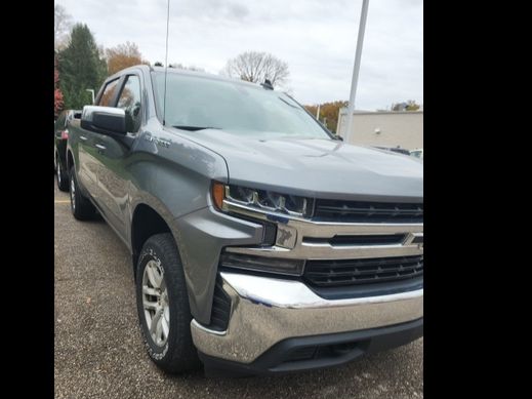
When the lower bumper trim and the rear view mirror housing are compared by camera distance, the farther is the rear view mirror housing.
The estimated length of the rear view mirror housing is 34 cm.
